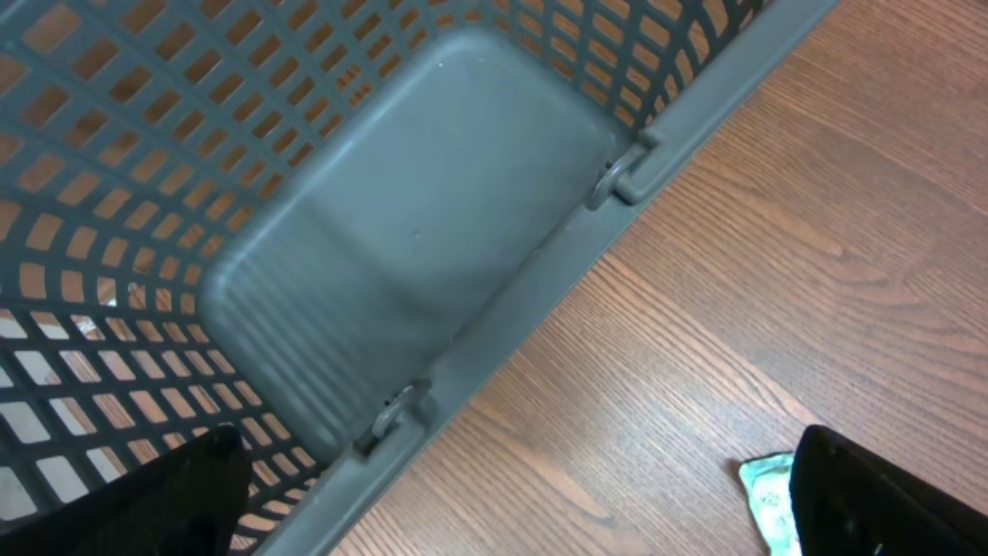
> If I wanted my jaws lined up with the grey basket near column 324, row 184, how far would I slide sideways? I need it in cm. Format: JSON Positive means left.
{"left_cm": 15.5}
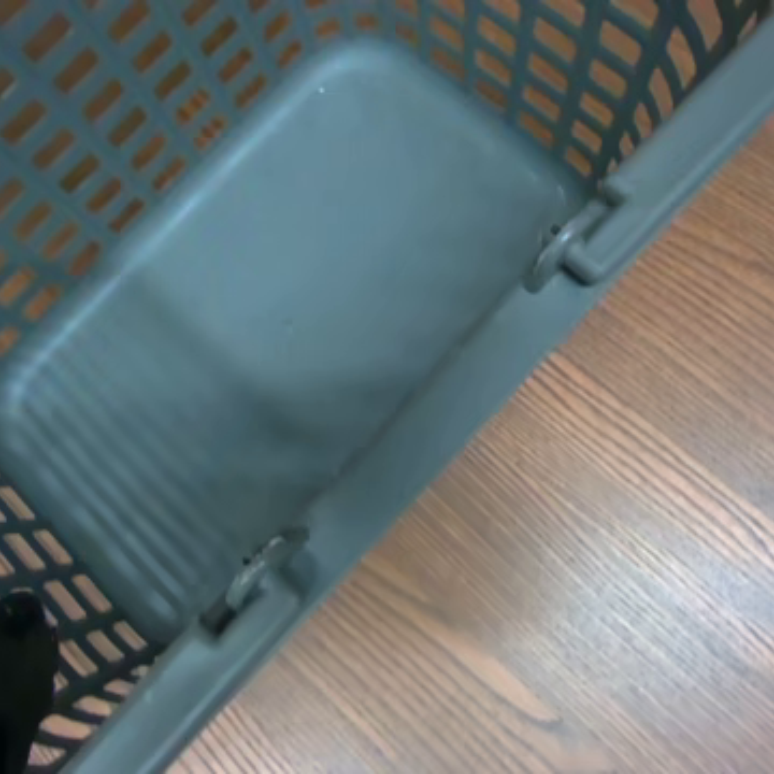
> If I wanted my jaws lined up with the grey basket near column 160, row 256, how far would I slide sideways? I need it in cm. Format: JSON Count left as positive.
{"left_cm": 15.5}
